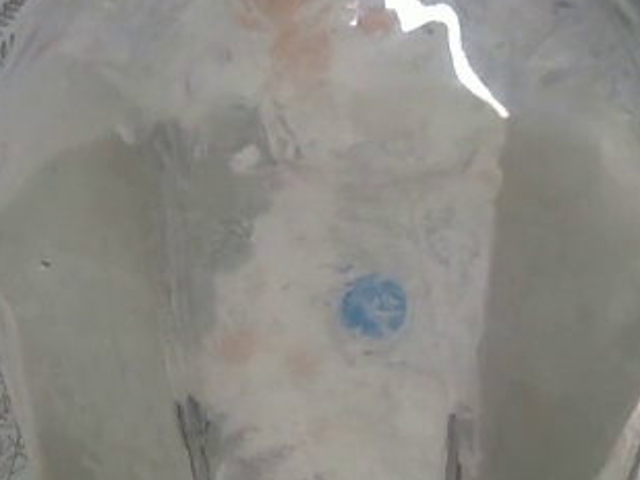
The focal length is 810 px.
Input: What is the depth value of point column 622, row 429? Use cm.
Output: 31.7
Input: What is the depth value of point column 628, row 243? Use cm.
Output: 33.7
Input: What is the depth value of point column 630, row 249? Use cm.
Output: 33.7
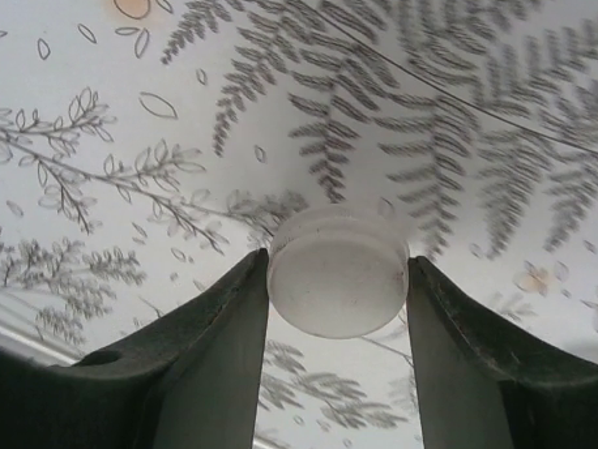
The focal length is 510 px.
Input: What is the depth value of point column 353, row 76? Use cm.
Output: 12.9
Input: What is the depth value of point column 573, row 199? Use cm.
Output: 14.2
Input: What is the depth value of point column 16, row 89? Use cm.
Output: 14.0
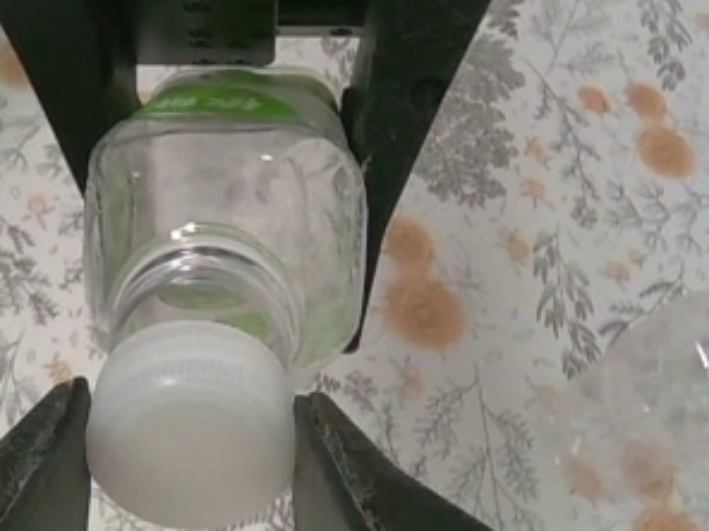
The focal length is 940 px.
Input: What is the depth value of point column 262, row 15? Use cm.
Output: 22.9
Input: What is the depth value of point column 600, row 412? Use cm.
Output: 53.1
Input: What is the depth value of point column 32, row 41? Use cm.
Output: 18.9
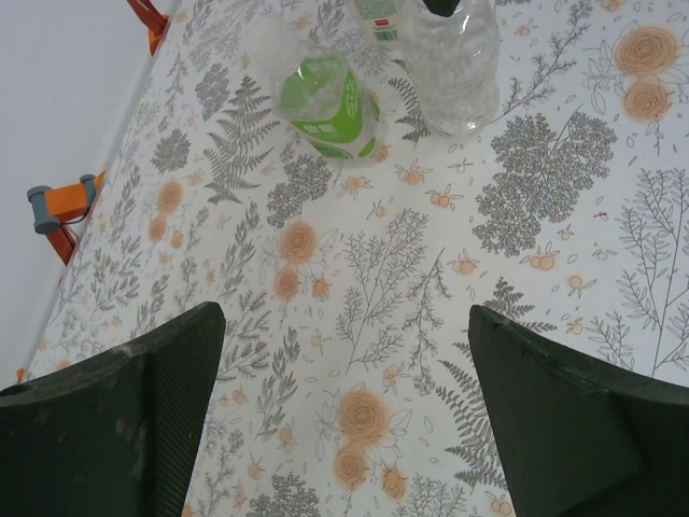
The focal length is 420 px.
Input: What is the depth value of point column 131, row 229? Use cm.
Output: 52.4
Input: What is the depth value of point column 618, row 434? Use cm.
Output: 6.5
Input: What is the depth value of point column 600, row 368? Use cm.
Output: 8.7
